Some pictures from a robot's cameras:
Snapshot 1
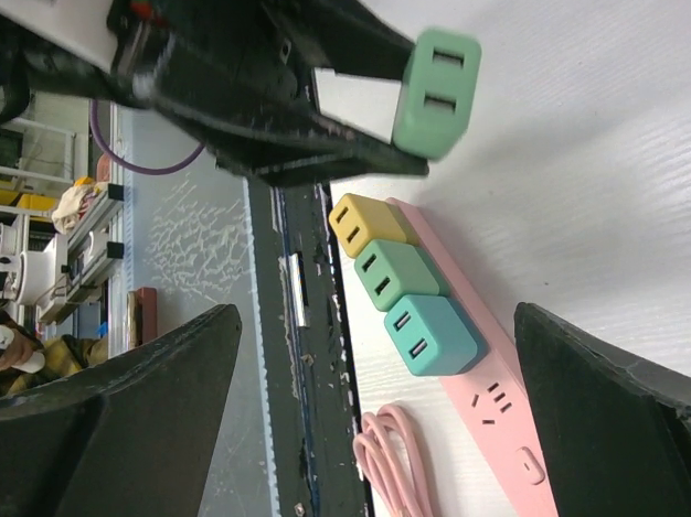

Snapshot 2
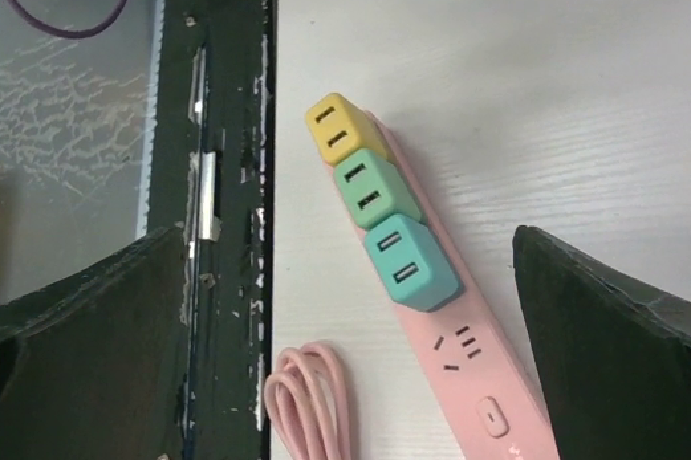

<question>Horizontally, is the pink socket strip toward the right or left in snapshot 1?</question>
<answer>Right</answer>
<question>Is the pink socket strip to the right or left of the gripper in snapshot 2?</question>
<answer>Right</answer>
